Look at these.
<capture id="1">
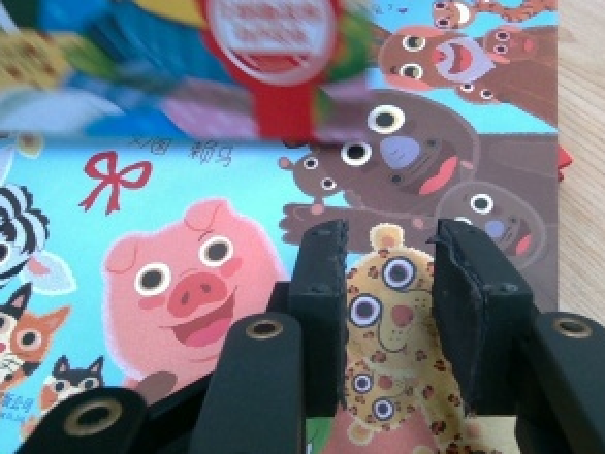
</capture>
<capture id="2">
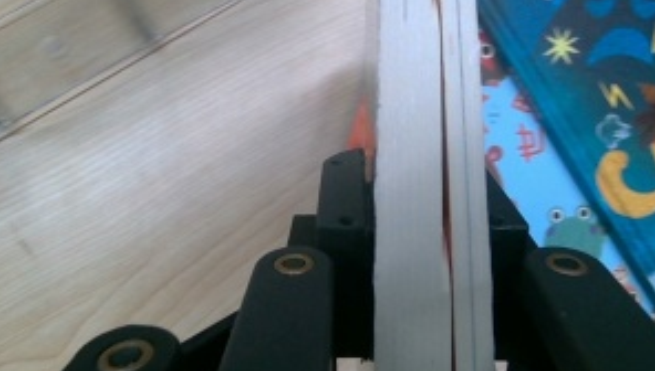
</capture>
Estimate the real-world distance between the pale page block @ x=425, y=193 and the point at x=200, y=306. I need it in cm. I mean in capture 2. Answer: 18.3 cm.
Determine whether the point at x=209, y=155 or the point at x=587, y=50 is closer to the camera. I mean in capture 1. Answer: The point at x=209, y=155.
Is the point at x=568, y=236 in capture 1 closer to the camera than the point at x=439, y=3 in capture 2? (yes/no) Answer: No.
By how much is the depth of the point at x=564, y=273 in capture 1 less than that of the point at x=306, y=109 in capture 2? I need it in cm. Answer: 11.2 cm.
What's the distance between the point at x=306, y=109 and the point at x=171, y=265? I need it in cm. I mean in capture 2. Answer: 10.0 cm.
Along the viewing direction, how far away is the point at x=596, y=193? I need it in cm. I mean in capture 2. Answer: 22.1 cm.
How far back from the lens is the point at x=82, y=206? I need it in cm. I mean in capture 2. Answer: 23.1 cm.
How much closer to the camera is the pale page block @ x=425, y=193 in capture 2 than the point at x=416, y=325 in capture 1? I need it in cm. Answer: 3.3 cm.
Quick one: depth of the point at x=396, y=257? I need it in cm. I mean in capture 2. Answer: 7.3 cm.
